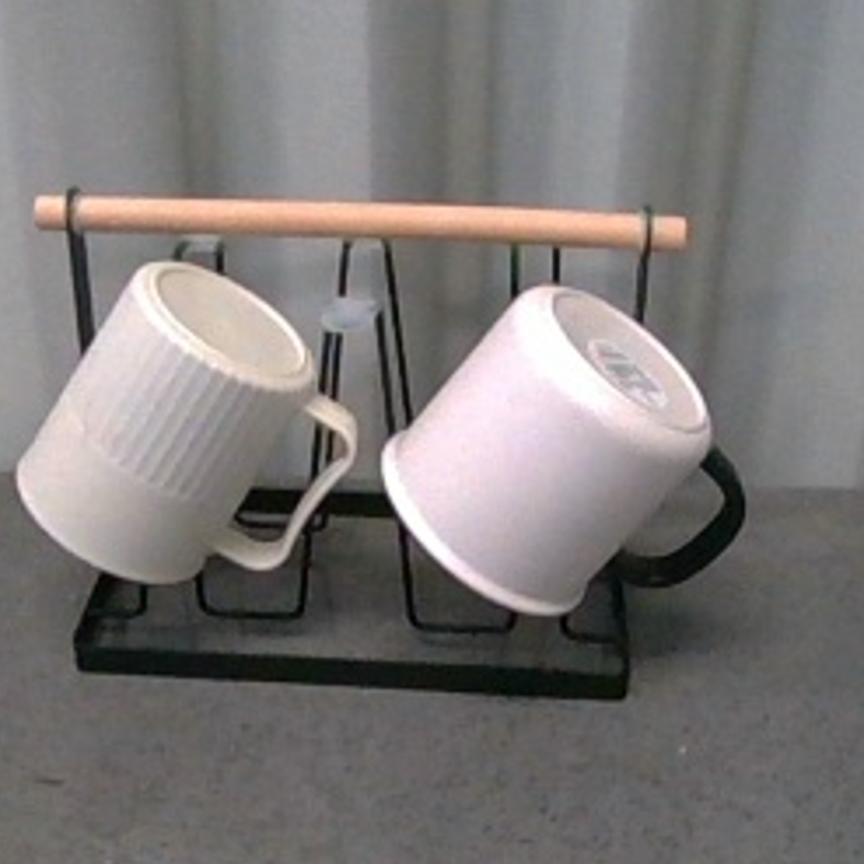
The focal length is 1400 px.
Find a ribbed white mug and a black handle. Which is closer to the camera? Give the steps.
Ribbed white mug: at (197, 379), depth ≈ 48.3 cm
Black handle: at (638, 571), depth ≈ 53.9 cm
Depths: 48.3 < 53.9
Answer: ribbed white mug
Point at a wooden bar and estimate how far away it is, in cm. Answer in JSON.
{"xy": [103, 215], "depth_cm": 54.8}
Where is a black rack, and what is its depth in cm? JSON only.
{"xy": [358, 610], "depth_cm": 60.1}
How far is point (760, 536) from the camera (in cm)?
66.8
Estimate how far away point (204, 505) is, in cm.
51.6
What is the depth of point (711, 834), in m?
0.490
